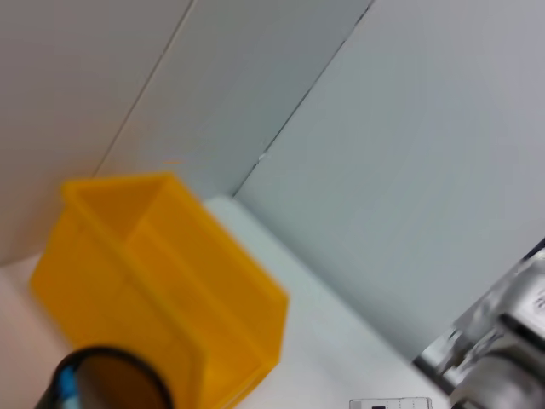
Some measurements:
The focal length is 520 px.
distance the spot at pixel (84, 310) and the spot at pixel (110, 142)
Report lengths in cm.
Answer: 15.2 cm
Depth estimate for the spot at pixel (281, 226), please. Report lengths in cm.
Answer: 88.0 cm
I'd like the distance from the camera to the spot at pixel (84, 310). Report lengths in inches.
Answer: 17.5 in
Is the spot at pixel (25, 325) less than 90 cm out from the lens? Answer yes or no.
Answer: yes
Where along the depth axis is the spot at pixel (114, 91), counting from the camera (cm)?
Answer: 42.8 cm
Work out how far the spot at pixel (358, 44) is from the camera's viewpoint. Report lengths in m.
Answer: 0.775 m
